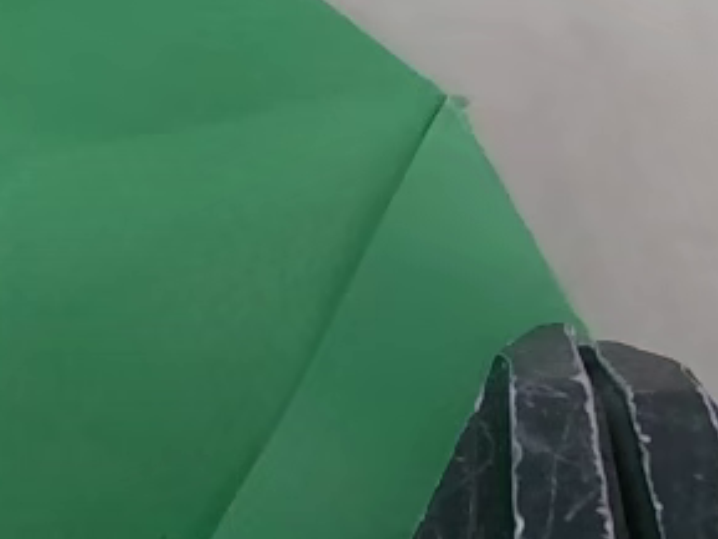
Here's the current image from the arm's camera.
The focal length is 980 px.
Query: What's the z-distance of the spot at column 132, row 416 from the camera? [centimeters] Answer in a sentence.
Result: The spot at column 132, row 416 sits 10.5 cm from the camera.
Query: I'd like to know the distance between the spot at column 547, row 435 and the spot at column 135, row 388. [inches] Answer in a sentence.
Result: Measured in 3D, the distance from the spot at column 547, row 435 to the spot at column 135, row 388 is 2.1 in.
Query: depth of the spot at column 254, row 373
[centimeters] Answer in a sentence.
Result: In camera coordinates, the spot at column 254, row 373 has a depth of 10.7 cm.
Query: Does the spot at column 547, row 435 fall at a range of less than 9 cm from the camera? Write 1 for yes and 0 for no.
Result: 1
